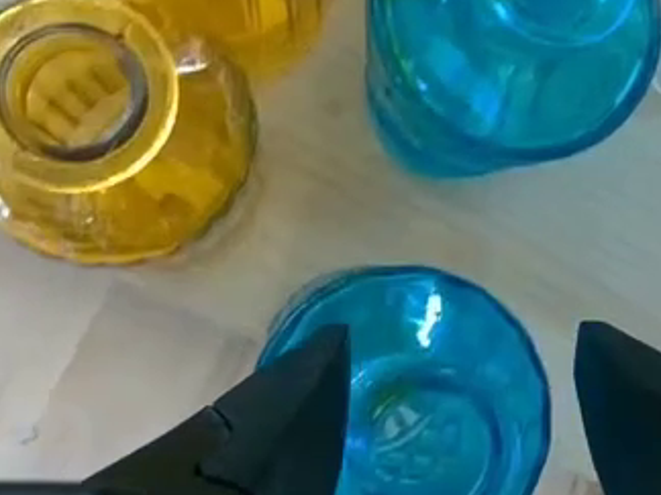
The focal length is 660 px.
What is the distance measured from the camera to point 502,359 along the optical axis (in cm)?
12.0

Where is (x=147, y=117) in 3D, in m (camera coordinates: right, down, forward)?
(-0.032, -0.023, 0.122)

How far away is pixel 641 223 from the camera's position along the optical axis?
22.3 centimetres

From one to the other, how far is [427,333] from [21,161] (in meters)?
0.08

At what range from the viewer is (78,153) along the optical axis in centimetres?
12.0

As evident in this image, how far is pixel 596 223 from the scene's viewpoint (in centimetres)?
22.2

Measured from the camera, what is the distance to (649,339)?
22.1 cm

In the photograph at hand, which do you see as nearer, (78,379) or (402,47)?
(402,47)

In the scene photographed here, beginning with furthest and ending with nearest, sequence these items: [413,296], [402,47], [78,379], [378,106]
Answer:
1. [78,379]
2. [378,106]
3. [402,47]
4. [413,296]

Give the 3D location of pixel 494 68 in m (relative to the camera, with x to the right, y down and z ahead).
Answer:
(0.034, -0.037, 0.134)

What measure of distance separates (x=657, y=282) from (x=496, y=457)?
0.14 m

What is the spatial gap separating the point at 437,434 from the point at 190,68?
0.08 meters

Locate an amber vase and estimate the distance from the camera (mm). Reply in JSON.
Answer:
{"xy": [82, 125], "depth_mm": 120}

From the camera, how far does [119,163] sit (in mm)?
121

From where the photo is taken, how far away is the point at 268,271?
0.704 feet

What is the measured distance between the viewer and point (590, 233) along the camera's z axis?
0.729ft

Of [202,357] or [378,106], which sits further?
[202,357]

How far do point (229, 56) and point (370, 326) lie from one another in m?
0.07
